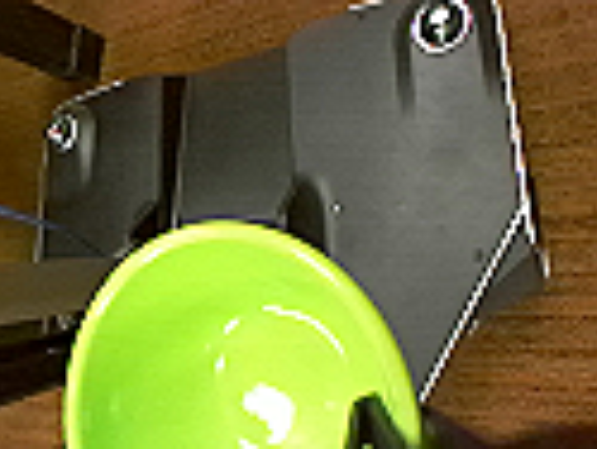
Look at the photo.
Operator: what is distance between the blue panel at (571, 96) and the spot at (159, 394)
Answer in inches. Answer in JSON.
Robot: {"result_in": null}
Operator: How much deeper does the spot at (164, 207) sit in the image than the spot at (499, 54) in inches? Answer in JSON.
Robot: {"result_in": 6.7}
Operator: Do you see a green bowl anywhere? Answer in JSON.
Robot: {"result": true}
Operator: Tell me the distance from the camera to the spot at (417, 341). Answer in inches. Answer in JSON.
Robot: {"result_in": 15.5}
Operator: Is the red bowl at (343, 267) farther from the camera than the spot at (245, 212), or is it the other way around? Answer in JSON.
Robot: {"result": null}
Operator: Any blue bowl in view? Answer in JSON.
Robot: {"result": false}
